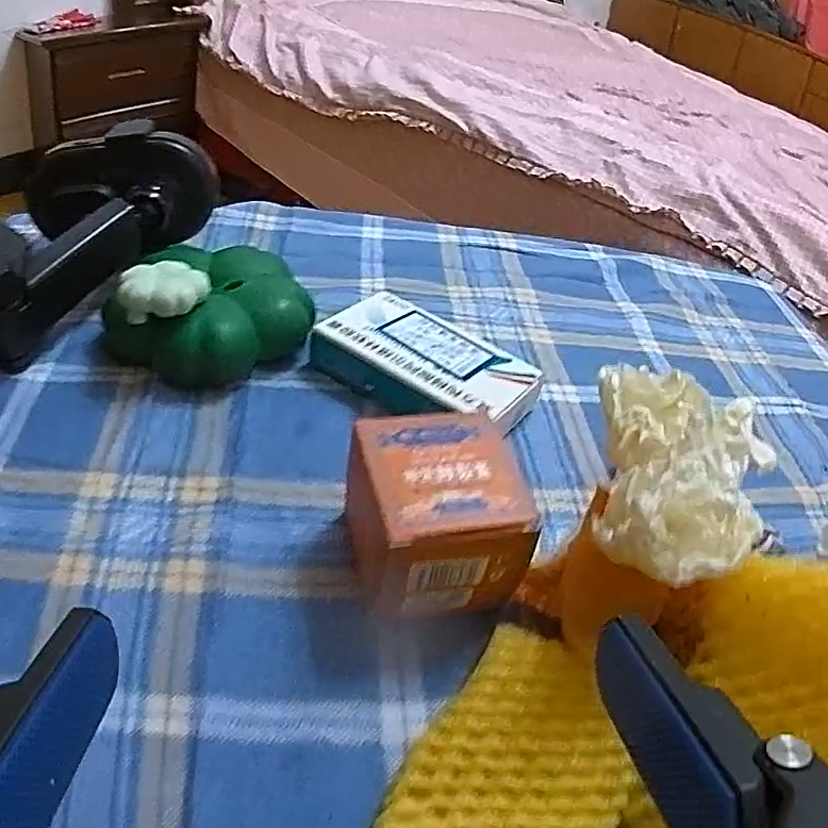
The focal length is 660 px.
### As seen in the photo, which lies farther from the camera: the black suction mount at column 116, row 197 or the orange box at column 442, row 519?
The black suction mount is the farther one.

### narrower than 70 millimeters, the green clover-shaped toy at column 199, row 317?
Nope

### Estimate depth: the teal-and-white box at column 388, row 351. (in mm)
I'd estimate 265 millimeters.

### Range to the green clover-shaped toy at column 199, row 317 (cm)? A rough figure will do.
Somewhere near 26 centimeters.

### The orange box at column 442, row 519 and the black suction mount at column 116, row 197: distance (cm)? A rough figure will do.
Roughly 26 centimeters in a straight line.

